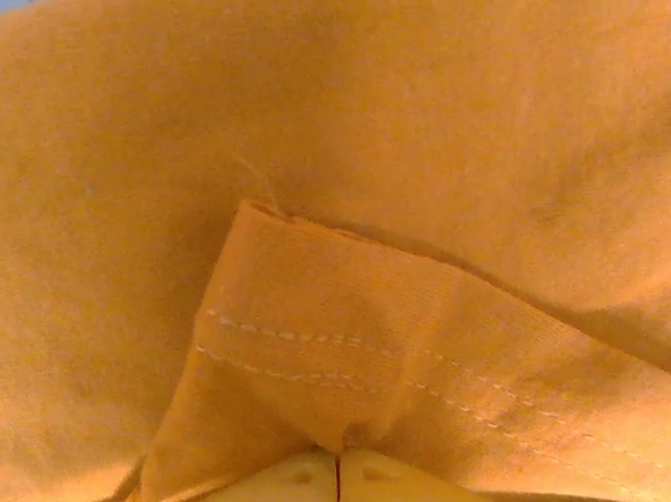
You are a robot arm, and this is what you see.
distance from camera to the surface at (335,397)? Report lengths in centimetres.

around 8.6 centimetres

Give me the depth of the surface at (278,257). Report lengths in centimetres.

around 8.0 centimetres

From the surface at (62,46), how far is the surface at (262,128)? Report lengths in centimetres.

around 2.7 centimetres

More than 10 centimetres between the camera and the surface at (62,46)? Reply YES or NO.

NO

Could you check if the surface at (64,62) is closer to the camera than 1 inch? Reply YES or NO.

NO

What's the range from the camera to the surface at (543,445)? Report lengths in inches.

around 3.8 inches

